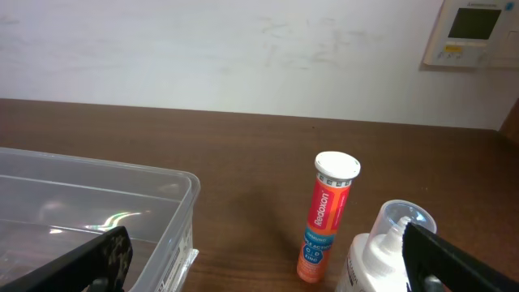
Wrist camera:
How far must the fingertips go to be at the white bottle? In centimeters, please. 11.1 centimeters.
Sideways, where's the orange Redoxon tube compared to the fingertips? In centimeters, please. Right 6.0 centimeters.
